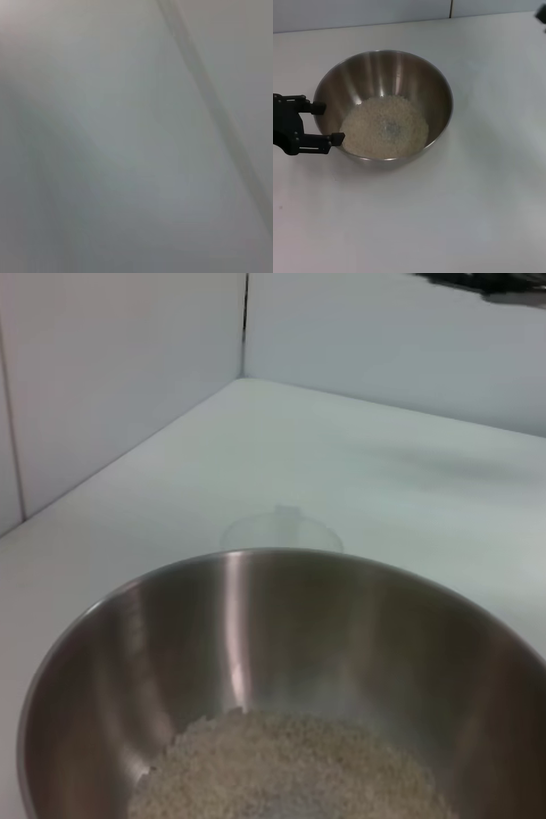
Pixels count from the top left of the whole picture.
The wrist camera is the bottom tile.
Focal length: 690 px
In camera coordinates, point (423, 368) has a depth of 76 cm.
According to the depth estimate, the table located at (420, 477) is 65 cm from the camera.
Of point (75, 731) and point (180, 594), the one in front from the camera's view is point (75, 731).
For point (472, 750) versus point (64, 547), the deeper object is point (64, 547).
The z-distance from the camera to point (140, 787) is 33 cm.
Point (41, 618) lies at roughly 44 cm from the camera.
